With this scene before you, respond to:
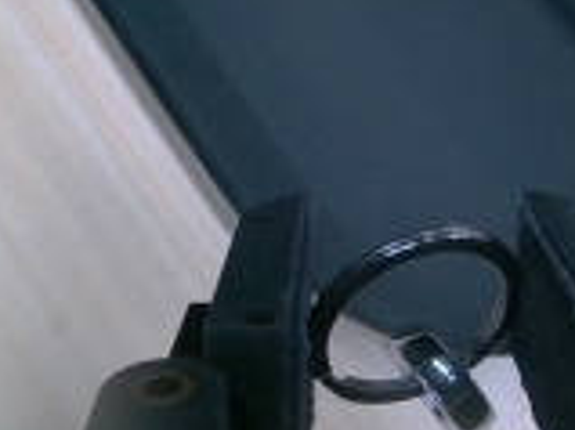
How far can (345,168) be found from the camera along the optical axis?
22.5 cm

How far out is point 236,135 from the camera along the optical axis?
0.228 m

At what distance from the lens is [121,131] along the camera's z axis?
0.230 metres

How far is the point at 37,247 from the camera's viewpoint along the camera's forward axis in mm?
227

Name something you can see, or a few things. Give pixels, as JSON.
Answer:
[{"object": "dark metal key ring", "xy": [414, 319]}, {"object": "small silver ring", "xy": [443, 388]}]

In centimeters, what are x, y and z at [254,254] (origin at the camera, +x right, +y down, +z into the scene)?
(-0.4, 0.5, 9.1)

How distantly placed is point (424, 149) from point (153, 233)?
8.1cm

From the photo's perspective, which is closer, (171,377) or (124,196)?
(171,377)

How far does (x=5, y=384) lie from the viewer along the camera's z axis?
0.733 feet

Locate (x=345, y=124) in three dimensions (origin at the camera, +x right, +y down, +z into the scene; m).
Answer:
(0.017, -0.026, 0.226)

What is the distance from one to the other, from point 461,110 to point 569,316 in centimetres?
14.8

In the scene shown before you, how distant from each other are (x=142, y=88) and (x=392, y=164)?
0.075 m

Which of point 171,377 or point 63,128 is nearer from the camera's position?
point 171,377

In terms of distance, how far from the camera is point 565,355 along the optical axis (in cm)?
8.5

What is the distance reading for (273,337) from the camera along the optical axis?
7.6 centimetres

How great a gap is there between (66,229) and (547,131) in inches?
5.54

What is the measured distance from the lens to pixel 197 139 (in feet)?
0.749

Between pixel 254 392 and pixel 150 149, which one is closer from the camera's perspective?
pixel 254 392
